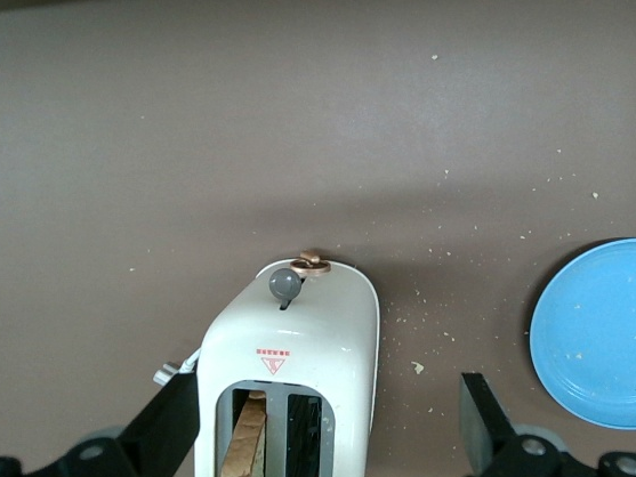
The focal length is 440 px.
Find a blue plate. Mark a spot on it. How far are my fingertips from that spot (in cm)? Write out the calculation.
Where the fingertips would meet: at (331, 382), depth ≈ 16.4 cm
Blue plate: at (625, 329), depth ≈ 44.9 cm
Ahead = object depth − fingertip depth = 44.9 − 16.4 = 28.5 cm
Right of the fingertips ≈ 28.3 cm
Down from the fingertips ≈ 5.5 cm
Distance = √(ahead² + right² + down²) = √(28.5² + 28.3² + 5.5²) = 40.5 cm
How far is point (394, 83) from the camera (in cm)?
43.7
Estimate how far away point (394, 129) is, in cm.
44.4
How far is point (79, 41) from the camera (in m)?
0.454
